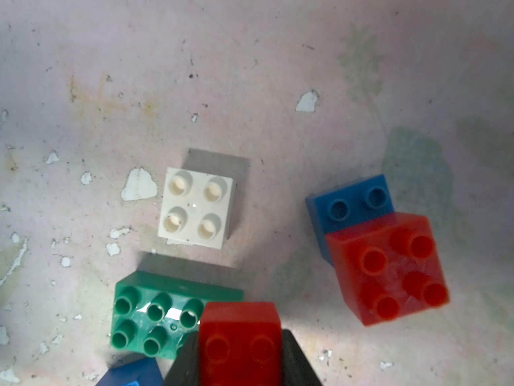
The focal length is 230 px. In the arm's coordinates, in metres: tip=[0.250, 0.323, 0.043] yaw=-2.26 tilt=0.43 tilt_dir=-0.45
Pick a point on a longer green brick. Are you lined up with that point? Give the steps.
Longer green brick: at (149, 316)
Going straight down, the gripper lands at: (234, 337)
Gap right in the picture ≈ -0.043 m
Gap up in the picture ≈ 0.000 m
Picture right, in the arm's axes = (cos(yaw), sin(yaw)) = (cos(-2.26), sin(-2.26)) = (-0.636, -0.772)
Picture up, in the arm's axes = (-sin(yaw), cos(yaw)) = (0.772, -0.636)
Move = gap right × picture right + gap up × picture up = -0.043 × (-0.636, -0.772) + 0.000 × (0.772, -0.636) = (0.027, 0.033) m
Target = tip + move = (0.250, 0.323) + (0.027, 0.033) = (0.277, 0.356) m
Distance to move = √(0.027² + 0.033²) = 0.043 m
Lined up (within 0.02 m)? 0.043 ≥ 0.02, so no
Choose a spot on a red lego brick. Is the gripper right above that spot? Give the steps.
Red lego brick: at (240, 336)
Going straight down, the gripper lands at: (234, 337)
Gap right in the picture ≈ 0.003 m
Gap up in the picture ≈ 0.007 m
Picture right, in the arm's axes = (cos(yaw), sin(yaw)) = (cos(-2.26), sin(-2.26)) = (-0.636, -0.772)
Picture up, in the arm's axes = (-sin(yaw), cos(yaw)) = (0.772, -0.636)
Move = gap right × picture right + gap up × picture up = 0.003 × (-0.636, -0.772) + 0.007 × (0.772, -0.636) = (0.003, -0.007) m
Target = tip + move = (0.250, 0.323) + (0.003, -0.007) = (0.253, 0.316) m
Distance to move = √(0.003² + (-0.007)²) = 0.008 m
Lined up (within 0.02 m)? 0.008 < 0.02, so yes
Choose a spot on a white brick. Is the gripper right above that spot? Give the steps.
White brick: at (196, 208)
Going straight down, the gripper lands at: (234, 337)
Gap right in the picture ≈ -0.020 m
Gap up in the picture ≈ 0.050 m
Picture right, in the arm's axes = (cos(yaw), sin(yaw)) = (cos(-2.26), sin(-2.26)) = (-0.636, -0.772)
Picture up, in the arm's axes = (-sin(yaw), cos(yaw)) = (0.772, -0.636)
Move = gap right × picture right + gap up × picture up = -0.020 × (-0.636, -0.772) + 0.050 × (0.772, -0.636) = (0.051, -0.016) m
Target = tip + move = (0.250, 0.323) + (0.051, -0.016) = (0.301, 0.307) m
Distance to move = √(0.051² + (-0.016)²) = 0.053 m
Lined up (within 0.02 m)? 0.053 ≥ 0.02, so no
